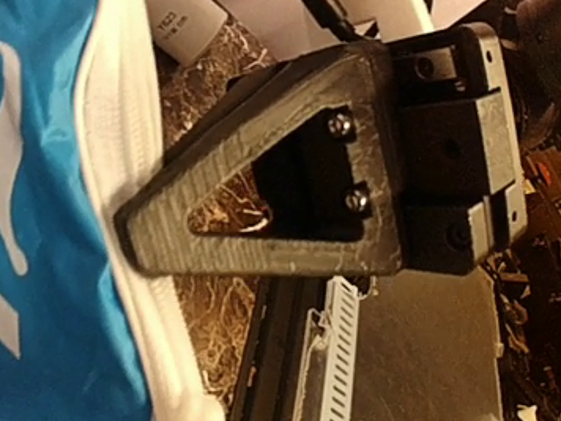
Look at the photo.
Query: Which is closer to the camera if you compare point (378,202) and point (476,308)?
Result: point (378,202)
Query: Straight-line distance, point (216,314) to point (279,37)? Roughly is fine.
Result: ~47 cm
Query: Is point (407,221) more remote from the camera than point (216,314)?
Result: no
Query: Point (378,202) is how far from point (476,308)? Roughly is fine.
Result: ~75 cm
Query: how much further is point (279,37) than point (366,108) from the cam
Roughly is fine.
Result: ~59 cm
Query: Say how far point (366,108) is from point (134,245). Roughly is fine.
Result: ~7 cm
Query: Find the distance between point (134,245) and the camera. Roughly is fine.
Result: ~11 cm
